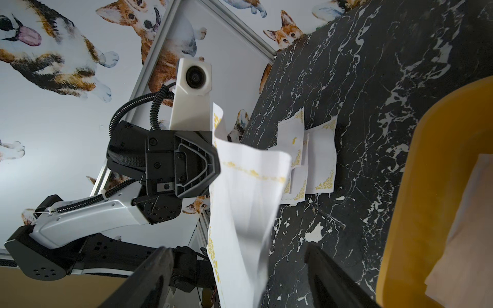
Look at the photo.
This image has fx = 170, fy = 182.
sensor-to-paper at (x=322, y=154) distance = 13.2 in
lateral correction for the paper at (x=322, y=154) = 6.3 in to the right
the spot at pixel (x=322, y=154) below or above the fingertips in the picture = above
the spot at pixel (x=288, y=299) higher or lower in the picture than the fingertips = lower
